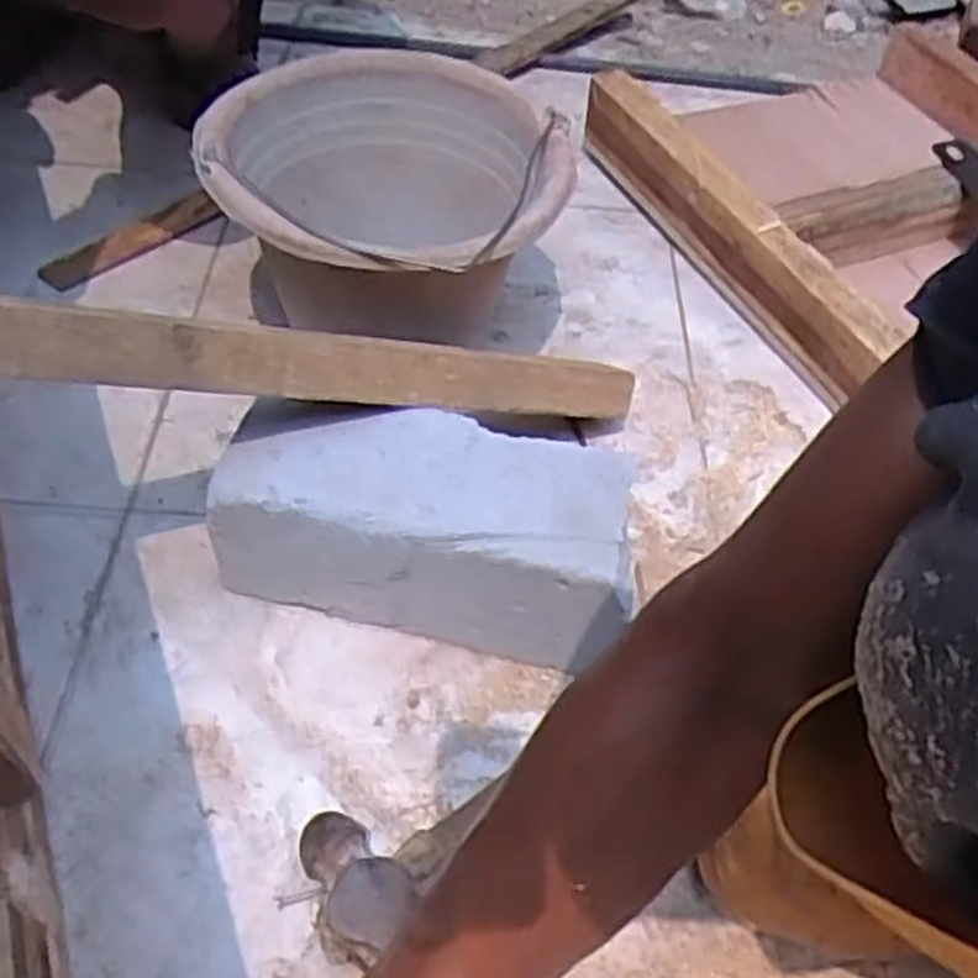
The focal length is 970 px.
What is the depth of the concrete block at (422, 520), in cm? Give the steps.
Edges: (207, 483), (633, 585)
Actual span ≈ 26.9 cm
Span in the image = sqrt((633 - 207)^2 + (585 - 483)^2) = 438 px
Depth = focal length * actual span / span in the image = 970 * 26.9 / 438 = 59.6 cm
